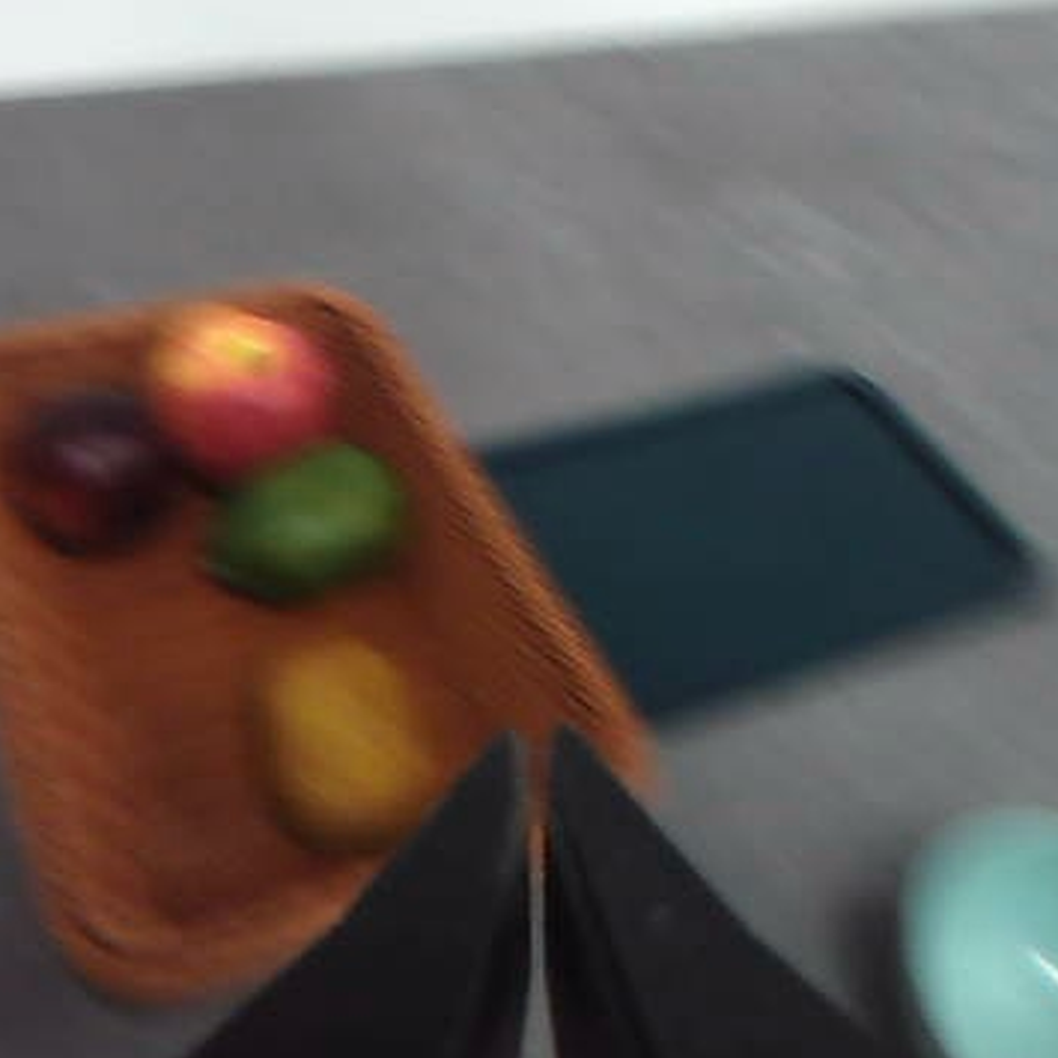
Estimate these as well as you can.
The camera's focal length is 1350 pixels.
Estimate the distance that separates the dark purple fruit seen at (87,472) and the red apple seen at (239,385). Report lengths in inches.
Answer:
They're about 2.6 inches apart.
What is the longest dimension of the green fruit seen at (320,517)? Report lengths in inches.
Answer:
My estimate is 3.2 inches.
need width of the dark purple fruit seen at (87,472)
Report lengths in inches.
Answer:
The dark purple fruit seen at (87,472): about 2.4 inches.
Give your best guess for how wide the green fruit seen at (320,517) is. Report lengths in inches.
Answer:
Just about 2.0 inches.
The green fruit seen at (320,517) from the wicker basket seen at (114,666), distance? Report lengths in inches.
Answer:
That's roughly 3.7 inches.
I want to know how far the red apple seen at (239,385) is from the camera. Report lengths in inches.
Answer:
21.2 inches from the camera.
